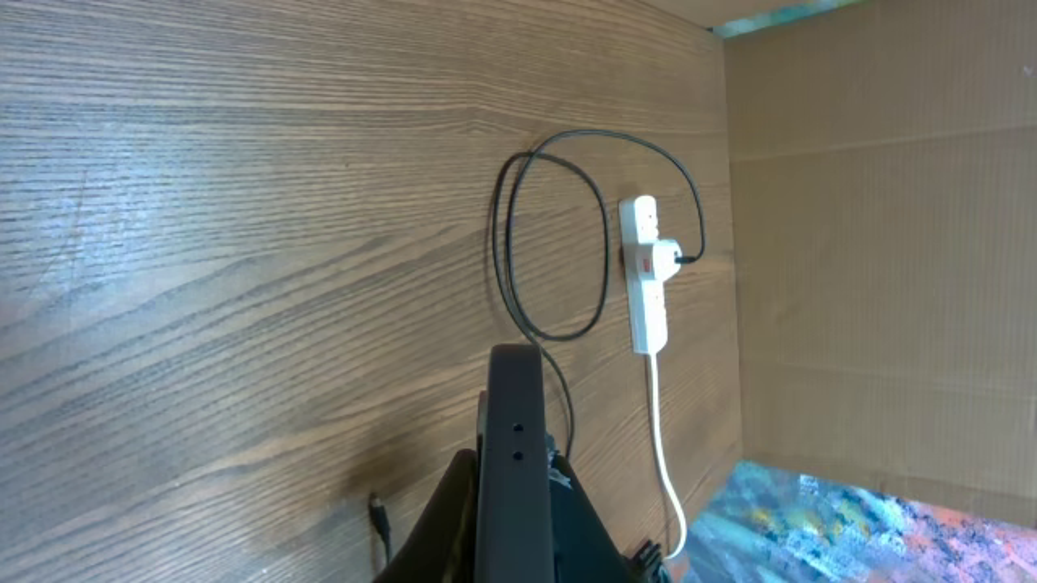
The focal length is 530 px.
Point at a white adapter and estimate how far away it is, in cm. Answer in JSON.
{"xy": [650, 251], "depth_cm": 64.8}
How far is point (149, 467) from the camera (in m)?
0.296
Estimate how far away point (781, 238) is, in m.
0.941
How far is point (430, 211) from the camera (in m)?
0.445
